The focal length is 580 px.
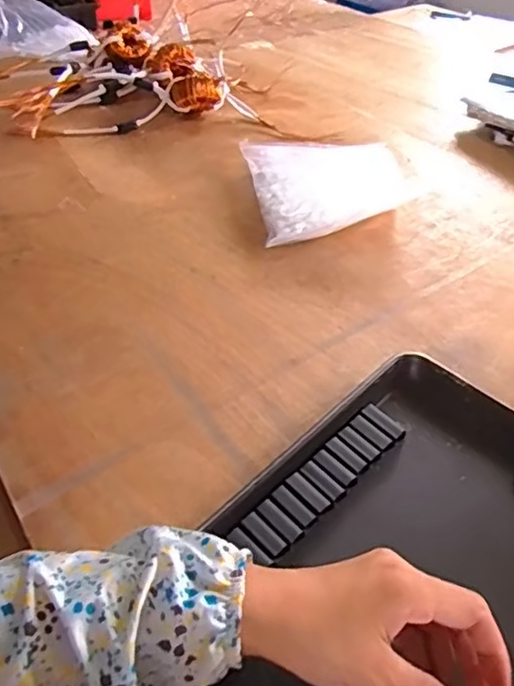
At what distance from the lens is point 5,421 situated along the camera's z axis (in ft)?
1.562

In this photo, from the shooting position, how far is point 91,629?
0.301 metres

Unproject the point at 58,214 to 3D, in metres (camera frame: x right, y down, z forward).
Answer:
(-0.248, -0.161, 0.694)

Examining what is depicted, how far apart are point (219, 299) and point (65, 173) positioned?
343mm

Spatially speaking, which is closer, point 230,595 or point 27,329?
point 230,595

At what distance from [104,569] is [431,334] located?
0.380m

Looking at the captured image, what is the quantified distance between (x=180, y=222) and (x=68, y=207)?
14.7cm

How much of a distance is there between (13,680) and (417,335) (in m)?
0.427

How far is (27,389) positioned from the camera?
19.63 inches

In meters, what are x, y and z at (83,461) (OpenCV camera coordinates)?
(-0.135, 0.091, 0.452)

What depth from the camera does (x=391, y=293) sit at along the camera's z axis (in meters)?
0.616

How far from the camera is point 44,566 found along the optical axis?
32.5cm

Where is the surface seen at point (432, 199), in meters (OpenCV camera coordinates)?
(0.231, -0.191, 0.757)

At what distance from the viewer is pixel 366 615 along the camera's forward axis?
1.021ft

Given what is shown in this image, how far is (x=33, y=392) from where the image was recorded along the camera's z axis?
0.498m

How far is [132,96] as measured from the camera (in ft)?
3.103

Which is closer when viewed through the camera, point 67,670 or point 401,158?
point 67,670

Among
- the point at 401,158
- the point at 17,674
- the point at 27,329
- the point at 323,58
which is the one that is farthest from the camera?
the point at 323,58

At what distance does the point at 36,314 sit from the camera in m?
0.556

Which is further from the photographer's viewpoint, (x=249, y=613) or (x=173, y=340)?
(x=173, y=340)

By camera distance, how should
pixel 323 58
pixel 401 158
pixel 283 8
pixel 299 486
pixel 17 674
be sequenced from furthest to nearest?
pixel 283 8
pixel 323 58
pixel 401 158
pixel 299 486
pixel 17 674

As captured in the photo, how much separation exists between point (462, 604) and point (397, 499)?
128 millimetres

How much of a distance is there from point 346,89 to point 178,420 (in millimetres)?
799
